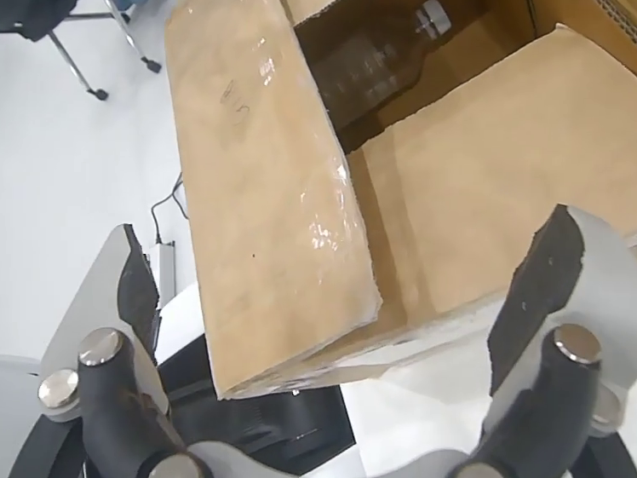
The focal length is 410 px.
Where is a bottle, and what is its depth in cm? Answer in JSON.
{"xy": [381, 59], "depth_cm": 37.8}
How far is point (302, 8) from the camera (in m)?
0.242
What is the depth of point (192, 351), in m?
0.810
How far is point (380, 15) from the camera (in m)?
0.364
